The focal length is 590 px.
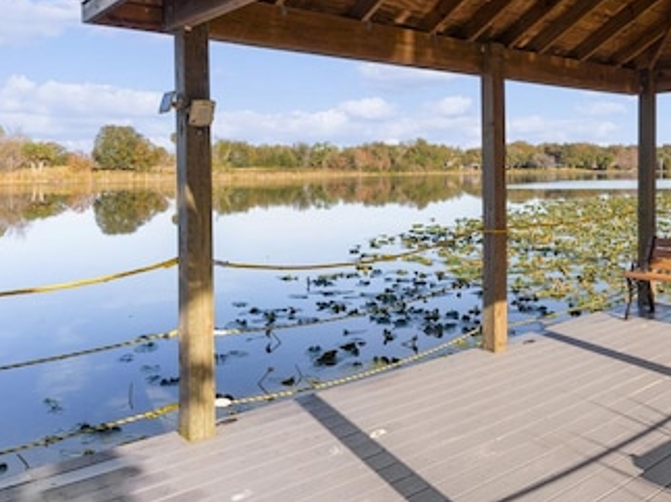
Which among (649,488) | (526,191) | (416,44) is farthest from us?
(526,191)

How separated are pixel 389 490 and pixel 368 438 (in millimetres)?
503

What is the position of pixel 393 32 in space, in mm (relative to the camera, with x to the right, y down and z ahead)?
(379, -1415, 3632)

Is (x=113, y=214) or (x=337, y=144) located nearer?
(x=113, y=214)

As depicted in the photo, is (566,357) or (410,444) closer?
(410,444)

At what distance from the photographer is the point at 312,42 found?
336cm

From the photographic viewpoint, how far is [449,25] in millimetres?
3811

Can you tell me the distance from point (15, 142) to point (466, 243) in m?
40.2

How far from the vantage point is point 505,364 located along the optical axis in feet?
13.1

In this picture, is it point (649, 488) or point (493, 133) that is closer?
point (649, 488)

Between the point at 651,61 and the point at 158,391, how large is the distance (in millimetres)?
5234

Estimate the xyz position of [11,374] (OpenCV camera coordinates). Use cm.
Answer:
(-313, 117, 675)

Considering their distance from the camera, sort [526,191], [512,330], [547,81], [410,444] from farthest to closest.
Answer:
[526,191] → [512,330] → [547,81] → [410,444]

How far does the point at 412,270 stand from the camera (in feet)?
34.9

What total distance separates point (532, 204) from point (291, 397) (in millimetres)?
18415

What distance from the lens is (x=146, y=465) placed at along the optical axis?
2996mm

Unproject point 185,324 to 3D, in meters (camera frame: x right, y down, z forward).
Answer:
(-0.72, 0.35, 3.24)

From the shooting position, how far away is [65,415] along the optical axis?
538 cm

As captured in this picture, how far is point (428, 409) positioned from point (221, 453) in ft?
3.54

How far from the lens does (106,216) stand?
22.2 meters

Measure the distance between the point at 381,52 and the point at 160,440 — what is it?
8.18ft

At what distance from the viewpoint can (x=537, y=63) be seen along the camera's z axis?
13.9 feet

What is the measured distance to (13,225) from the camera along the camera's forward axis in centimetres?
1983
